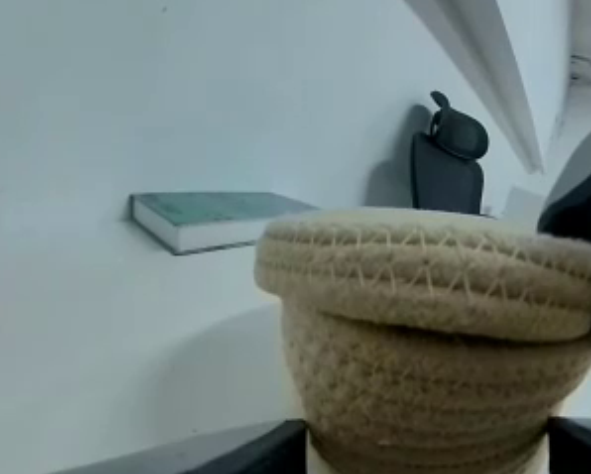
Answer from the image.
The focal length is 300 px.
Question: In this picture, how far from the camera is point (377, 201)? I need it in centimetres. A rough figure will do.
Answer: 88 cm or so.

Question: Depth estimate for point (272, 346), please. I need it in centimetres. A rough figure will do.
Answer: About 21 cm from the camera.

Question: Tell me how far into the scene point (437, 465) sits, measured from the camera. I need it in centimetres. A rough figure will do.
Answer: Roughly 6 cm.

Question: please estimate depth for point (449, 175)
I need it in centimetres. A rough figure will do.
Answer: 85 cm, roughly.

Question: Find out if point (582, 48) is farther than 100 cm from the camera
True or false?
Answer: true

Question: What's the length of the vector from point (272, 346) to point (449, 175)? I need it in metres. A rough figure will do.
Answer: It's about 0.85 m.

